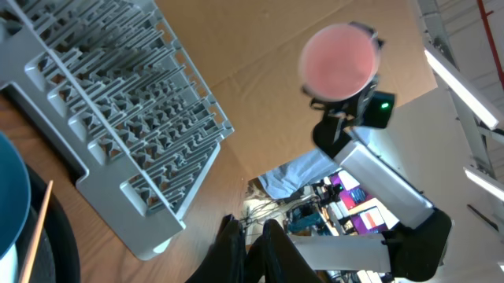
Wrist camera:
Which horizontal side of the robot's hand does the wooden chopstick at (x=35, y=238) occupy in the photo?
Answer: Left.
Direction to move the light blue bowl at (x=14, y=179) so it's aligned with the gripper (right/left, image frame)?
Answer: Right.
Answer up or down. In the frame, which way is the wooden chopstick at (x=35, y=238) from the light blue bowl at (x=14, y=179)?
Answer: Down.
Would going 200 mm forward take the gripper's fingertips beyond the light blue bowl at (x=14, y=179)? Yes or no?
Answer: Yes.
